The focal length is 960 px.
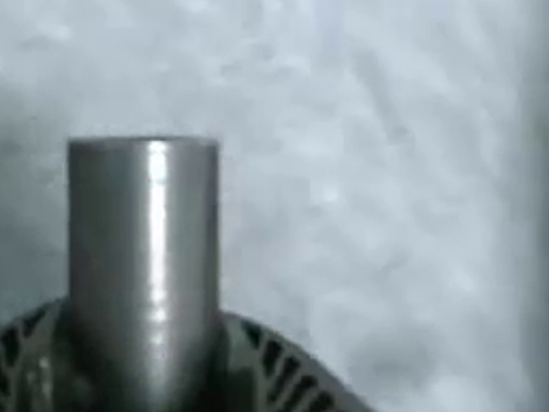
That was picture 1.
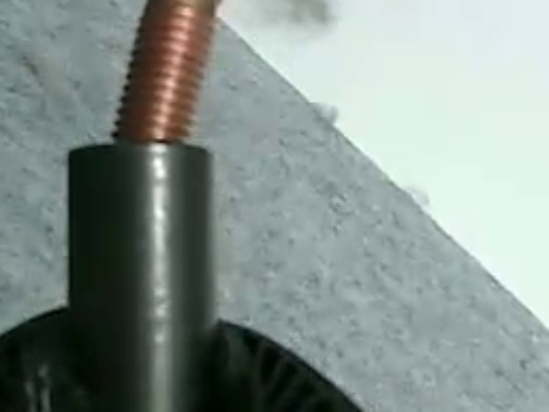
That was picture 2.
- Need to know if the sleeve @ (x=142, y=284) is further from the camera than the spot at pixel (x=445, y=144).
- Nope
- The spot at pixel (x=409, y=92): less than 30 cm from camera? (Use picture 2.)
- Nope
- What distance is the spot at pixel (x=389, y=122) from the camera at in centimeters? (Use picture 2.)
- Approximately 48.9 cm
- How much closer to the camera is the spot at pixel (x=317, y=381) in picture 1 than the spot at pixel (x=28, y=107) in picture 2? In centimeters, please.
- 23.3 cm
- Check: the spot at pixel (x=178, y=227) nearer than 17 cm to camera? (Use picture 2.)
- Yep
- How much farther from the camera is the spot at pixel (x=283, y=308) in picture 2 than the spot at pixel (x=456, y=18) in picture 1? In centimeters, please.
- 12.7 cm
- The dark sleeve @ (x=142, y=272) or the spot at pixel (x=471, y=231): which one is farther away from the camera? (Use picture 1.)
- The spot at pixel (x=471, y=231)
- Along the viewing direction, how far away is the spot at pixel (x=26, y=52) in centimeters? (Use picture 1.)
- Approximately 19.0 cm
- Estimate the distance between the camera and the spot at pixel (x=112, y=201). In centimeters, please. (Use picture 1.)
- Approximately 10.9 cm
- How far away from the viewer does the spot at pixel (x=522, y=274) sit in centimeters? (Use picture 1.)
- Approximately 19.4 cm
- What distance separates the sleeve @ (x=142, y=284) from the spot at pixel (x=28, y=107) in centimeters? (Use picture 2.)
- Approximately 25.3 cm
